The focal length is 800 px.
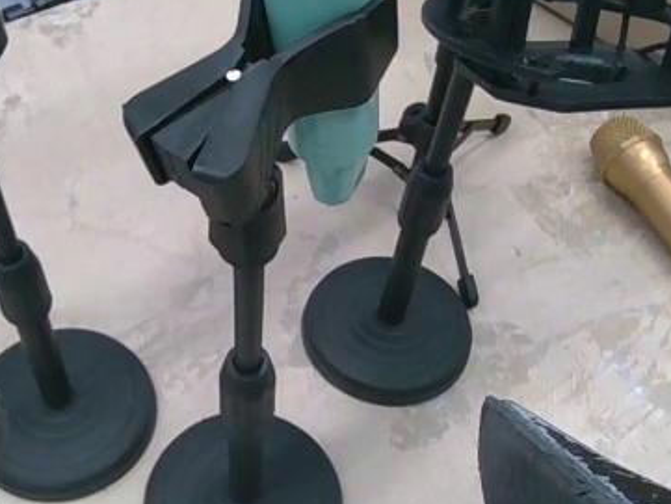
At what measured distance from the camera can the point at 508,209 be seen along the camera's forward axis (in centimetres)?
61.4

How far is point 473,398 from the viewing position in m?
0.502

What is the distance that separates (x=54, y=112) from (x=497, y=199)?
1.170 feet

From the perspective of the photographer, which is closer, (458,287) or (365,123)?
(365,123)

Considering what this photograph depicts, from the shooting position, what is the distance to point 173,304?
1.722 feet

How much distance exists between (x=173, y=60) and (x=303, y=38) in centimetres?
50.3

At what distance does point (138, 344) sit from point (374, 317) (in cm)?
15.2

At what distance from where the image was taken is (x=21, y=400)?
0.448 m

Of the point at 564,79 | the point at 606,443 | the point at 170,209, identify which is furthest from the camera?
the point at 170,209

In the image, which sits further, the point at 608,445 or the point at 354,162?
the point at 608,445

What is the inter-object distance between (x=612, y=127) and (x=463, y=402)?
263 mm

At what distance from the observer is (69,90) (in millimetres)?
654

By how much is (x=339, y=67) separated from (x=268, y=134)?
3.0cm

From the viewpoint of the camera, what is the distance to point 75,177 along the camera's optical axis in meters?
0.591

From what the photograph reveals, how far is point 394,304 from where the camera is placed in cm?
49.1

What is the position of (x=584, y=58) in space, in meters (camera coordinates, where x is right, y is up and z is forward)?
(0.081, 0.063, 0.268)

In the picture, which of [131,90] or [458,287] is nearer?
[458,287]

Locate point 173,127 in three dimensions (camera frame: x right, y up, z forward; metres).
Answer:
(-0.043, 0.033, 0.211)

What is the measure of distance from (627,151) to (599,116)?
0.318ft

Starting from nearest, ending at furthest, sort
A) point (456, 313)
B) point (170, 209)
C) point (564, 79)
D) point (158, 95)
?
point (158, 95) → point (564, 79) → point (456, 313) → point (170, 209)

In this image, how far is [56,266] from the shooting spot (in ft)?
1.754

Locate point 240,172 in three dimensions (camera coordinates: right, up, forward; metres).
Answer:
(-0.025, 0.020, 0.204)

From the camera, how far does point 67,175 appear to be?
0.590 m
